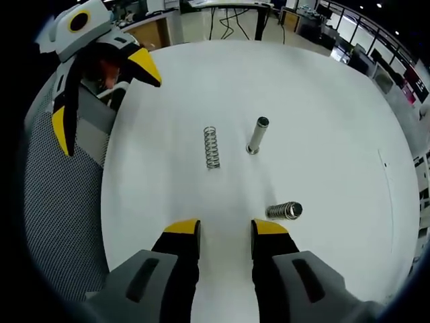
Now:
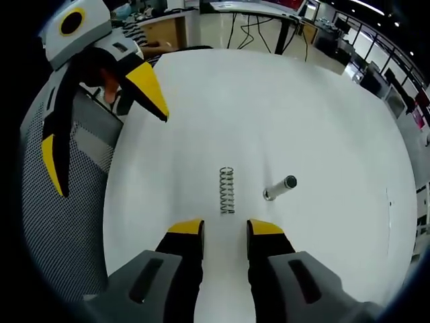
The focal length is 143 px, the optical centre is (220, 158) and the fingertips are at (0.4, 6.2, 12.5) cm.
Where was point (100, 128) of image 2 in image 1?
[98, 118]
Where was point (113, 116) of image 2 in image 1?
[108, 108]
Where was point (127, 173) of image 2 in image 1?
[123, 164]
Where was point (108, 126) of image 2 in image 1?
[104, 116]
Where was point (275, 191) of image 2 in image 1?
[255, 139]
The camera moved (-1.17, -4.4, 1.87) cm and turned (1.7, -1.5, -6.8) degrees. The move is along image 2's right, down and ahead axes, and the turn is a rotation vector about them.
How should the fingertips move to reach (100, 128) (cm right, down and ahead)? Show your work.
In image 1: (98, 118)
Lens distortion: too large to triangulate
Depth ≈ 16.8 cm
Right of the camera ≈ -19.7 cm
Down from the camera ≈ -4.9 cm
From the fingertips = (right, down, depth) - fingertips = (-19.7, -4.9, 16.8) - (0.4, 6.2, 12.5) = (-20.1, -11.1, 4.3) cm
Would closing now pinch that exact spot? no
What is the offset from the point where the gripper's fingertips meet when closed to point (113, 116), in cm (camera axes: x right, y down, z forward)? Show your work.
In image 1: (108, 108)
Lens distortion: too large to triangulate
Depth ≈ 19.1 cm
Right of the camera ≈ -19.0 cm
Down from the camera ≈ -7.4 cm
From the fingertips = (right, down, depth) - fingertips = (-19.0, -7.4, 19.1) - (0.4, 6.2, 12.5) = (-19.4, -13.6, 6.6) cm
Would closing now pinch that exact spot? no
